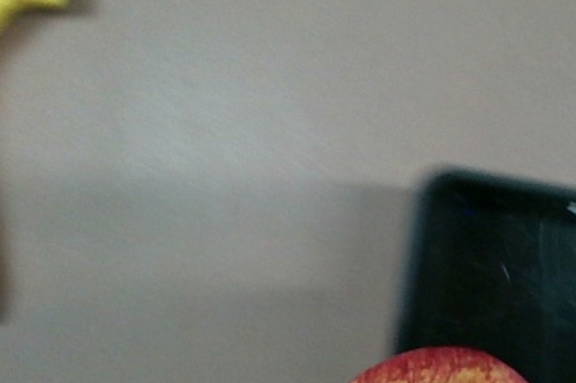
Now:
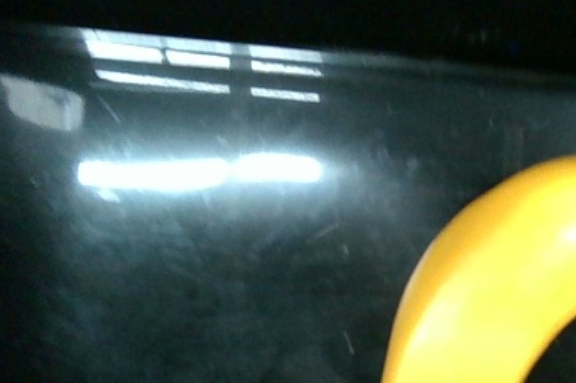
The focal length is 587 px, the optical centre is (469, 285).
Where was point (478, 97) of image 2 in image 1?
out of view
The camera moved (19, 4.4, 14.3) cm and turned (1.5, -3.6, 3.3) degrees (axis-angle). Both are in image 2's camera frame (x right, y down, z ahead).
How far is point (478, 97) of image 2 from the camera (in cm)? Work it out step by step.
Match in image 1: out of view, so can't triangulate
Depth ≈ 16.1 cm
